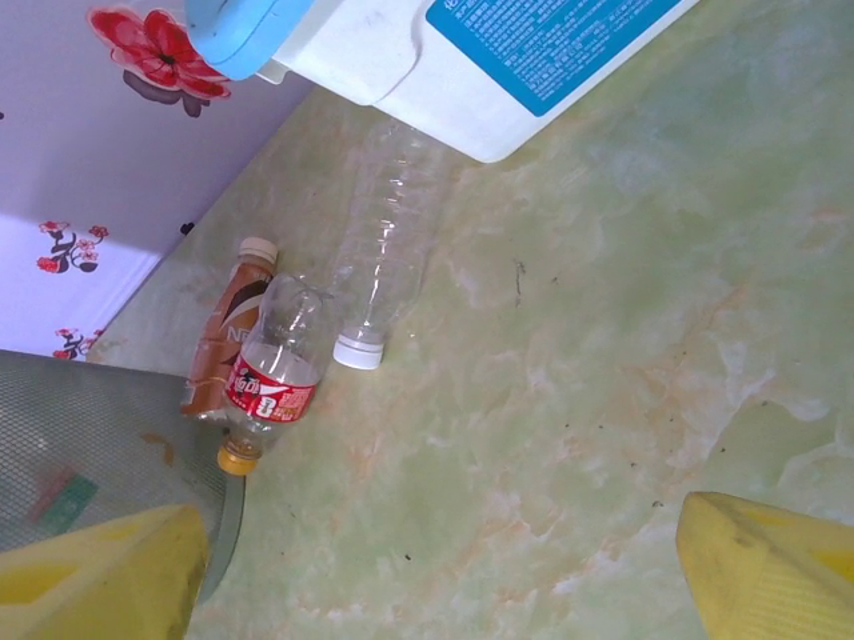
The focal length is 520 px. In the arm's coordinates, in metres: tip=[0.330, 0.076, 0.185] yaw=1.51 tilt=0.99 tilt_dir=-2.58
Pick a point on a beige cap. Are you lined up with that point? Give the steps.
Beige cap: at (259, 248)
Going straight down, the gripper lands at: (717, 497)
Offset right in the picture ≈ -0.325 m
Offset up in the picture ≈ 0.212 m
Picture right, in the arm's axes = (cos(yaw), sin(yaw)) = (cos(1.51), sin(1.51)) = (0.061, 0.998)
Picture up, in the arm's axes = (-sin(yaw), cos(yaw)) = (-0.998, 0.061)
Move = offset right × picture right + offset up × picture up = -0.325 × (0.061, 0.998) + 0.212 × (-0.998, 0.061) = (-0.231, -0.311) m
New position = tip + move = (0.330, 0.076) + (-0.231, -0.311) = (0.099, -0.235) m
Distance to move = √((-0.231)² + (-0.311)²) = 0.387 m
Lined up (within 0.02 m)? 0.387 ≥ 0.02, so no
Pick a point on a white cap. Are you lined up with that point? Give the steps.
White cap: at (358, 352)
Going straight down, the gripper lands at: (717, 497)
Offset right in the picture ≈ -0.192 m
Offset up in the picture ≈ 0.093 m
Picture right, in the arm's axes = (cos(yaw), sin(yaw)) = (cos(1.51), sin(1.51)) = (0.061, 0.998)
Picture up, in the arm's axes = (-sin(yaw), cos(yaw)) = (-0.998, 0.061)
Move = offset right × picture right + offset up × picture up = -0.192 × (0.061, 0.998) + 0.093 × (-0.998, 0.061) = (-0.105, -0.186) m
New position = tip + move = (0.330, 0.076) + (-0.105, -0.186) = (0.225, -0.110) m
Distance to move = √((-0.105)² + (-0.186)²) = 0.214 m
Lined up (within 0.02 m)? 0.214 ≥ 0.02, so no
